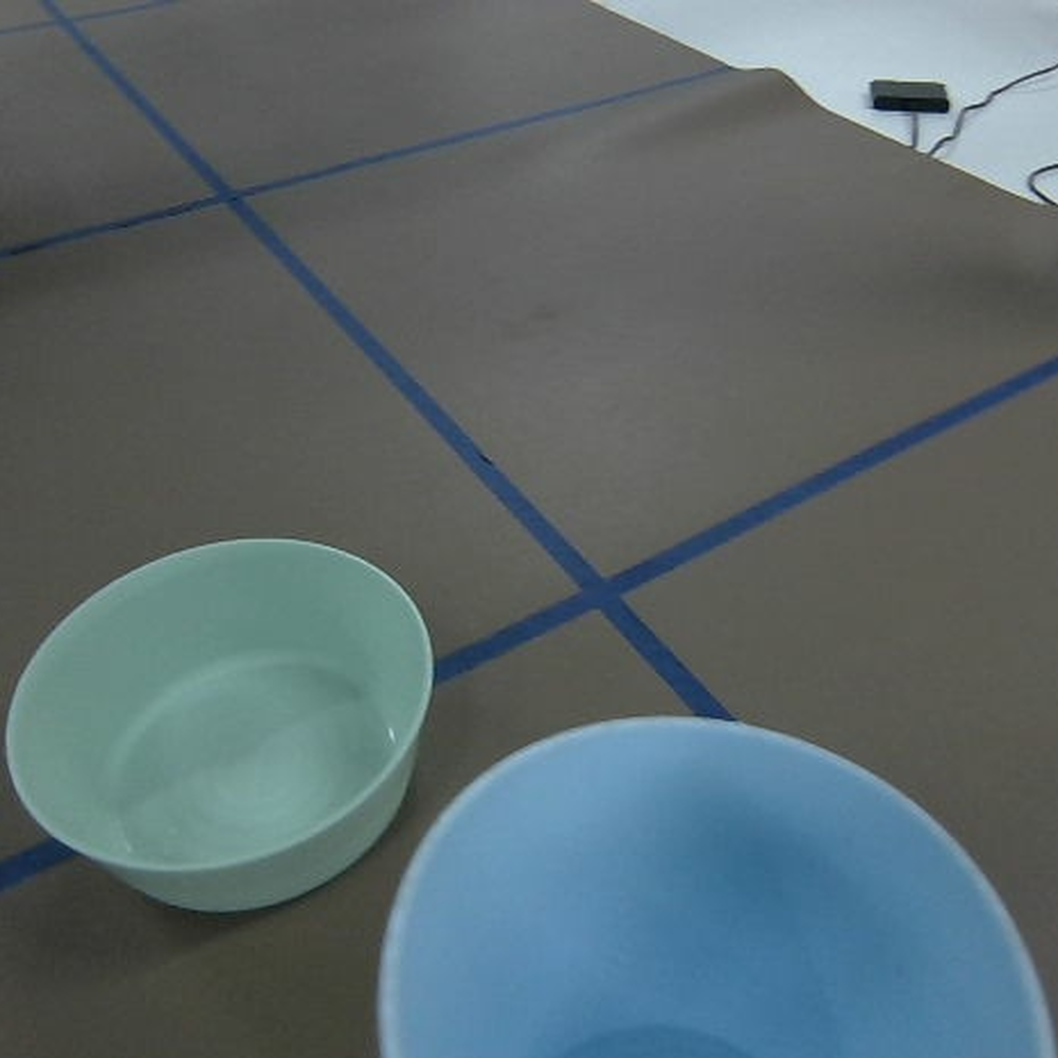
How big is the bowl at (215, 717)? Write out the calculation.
True size ≈ 11.8 cm
Edge pixels: (26, 671), (411, 764)
Apparent size = √((411 − 26)² + (764 − 671)²) = 396 px
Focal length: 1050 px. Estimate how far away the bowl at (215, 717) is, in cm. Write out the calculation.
Depth = focal length × true size / apparent size = 1050 × 11.8 / 396 = 31.3 cm
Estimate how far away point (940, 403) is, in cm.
48.6
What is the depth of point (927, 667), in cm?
36.9
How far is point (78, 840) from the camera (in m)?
0.290
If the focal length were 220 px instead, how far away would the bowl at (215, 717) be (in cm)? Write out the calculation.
Depth = focal length × true size / apparent size = 220 × 11.8 / 396 = 6.6 cm
